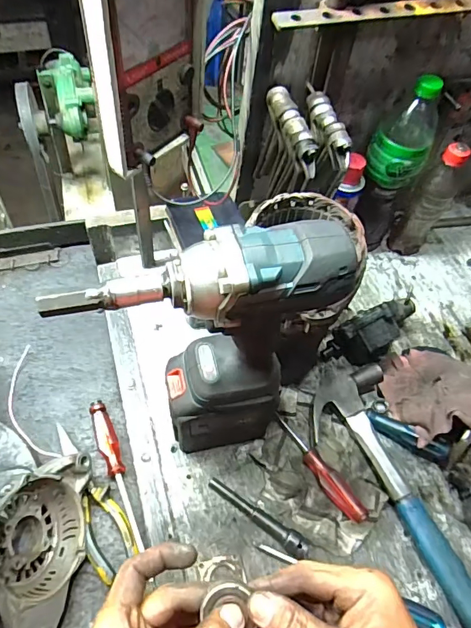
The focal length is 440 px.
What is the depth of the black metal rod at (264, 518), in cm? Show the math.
Edges: (213, 477), (307, 556)
True size across the view ~ 13.9 cm
Size in the image = sqrt((307 - 213)**2 + (556 - 477)**2) = 123 px
Depth = focal length * true size / size in the image = 440 * 13.9 / 123 = 49.7 cm
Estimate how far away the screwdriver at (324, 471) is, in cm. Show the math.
Edges: (274, 420), (365, 521)
True size across the view ~ 16.2 cm
Size in the image = sqrt((365 - 274)**2 + (521 - 420)**2) = 136 px
Depth = focal length * true size / size in the image = 440 * 16.2 / 136 = 52.4 cm
